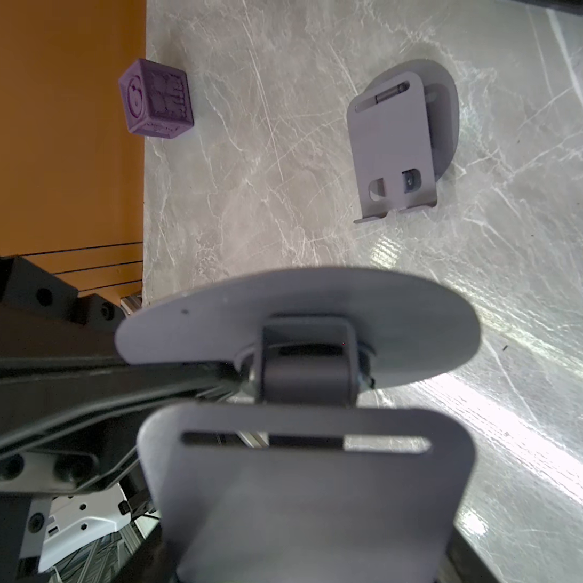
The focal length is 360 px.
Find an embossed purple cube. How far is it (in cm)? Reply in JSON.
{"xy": [154, 85], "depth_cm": 38.6}
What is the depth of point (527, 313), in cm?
23.5
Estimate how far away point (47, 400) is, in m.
0.089
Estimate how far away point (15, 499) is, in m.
0.112
